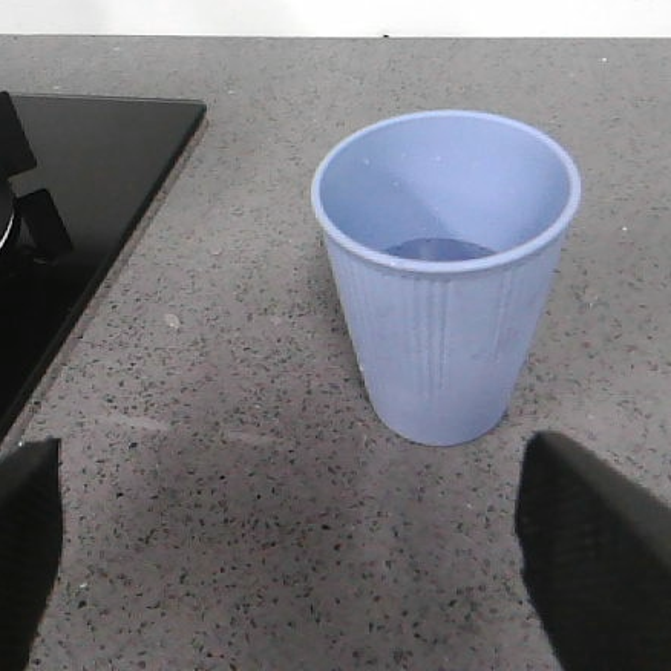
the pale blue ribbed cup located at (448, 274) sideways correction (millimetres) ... right: 43
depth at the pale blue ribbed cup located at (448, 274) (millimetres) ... 209
